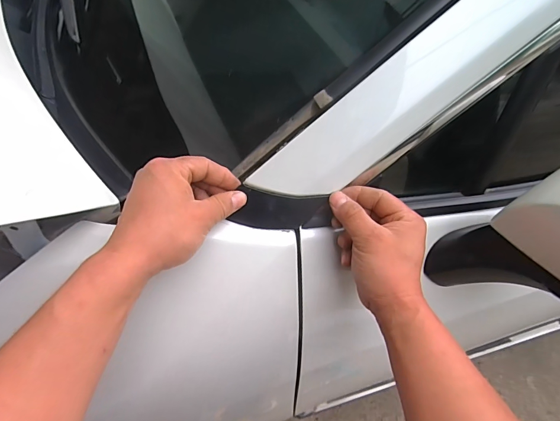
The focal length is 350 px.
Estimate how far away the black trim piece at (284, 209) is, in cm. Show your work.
Edge pixels: (238, 189), (327, 202)
True size ≈ 9.1 cm
Apparent size = √((327 - 238)² + (202 - 189)²) = 90 px
Depth = focal length · true size / apparent size = 350 · 9.1 / 90 = 35.4 cm
